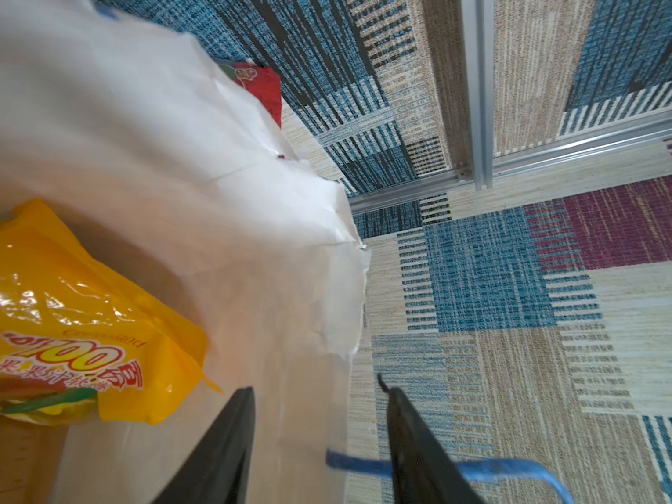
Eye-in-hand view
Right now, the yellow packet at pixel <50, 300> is 126 mm from the gripper tips.
